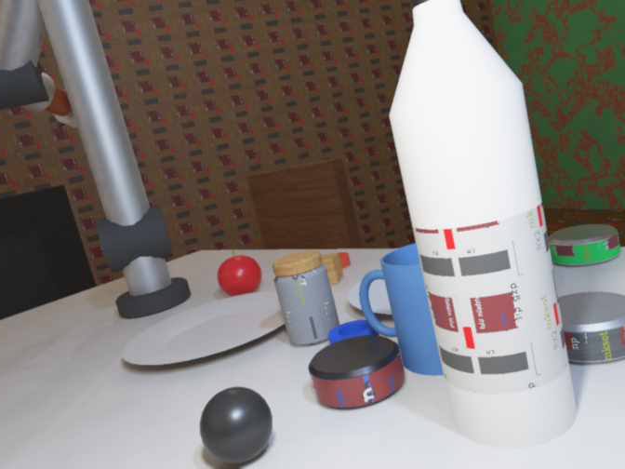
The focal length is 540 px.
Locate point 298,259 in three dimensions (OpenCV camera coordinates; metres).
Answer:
(-0.016, 0.028, 0.628)

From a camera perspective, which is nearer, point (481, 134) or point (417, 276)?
point (481, 134)

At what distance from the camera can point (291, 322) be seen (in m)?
0.630

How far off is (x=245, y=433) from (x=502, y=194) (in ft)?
0.818

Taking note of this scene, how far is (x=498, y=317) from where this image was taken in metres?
0.342

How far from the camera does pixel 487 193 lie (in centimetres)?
32.8

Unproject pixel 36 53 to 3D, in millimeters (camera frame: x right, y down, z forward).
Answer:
(-487, -320, 984)

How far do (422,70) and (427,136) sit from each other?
0.136 ft

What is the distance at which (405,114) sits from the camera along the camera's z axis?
13.43 inches

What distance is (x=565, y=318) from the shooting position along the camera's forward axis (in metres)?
0.453

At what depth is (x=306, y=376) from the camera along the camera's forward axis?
1.819ft

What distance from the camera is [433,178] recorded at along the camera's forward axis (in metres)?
0.338

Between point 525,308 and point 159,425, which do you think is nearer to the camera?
point 525,308

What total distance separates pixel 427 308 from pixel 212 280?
73.1 centimetres

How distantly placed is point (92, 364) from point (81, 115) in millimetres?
415

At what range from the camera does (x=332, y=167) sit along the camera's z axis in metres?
2.733

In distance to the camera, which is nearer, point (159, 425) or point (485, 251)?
point (485, 251)
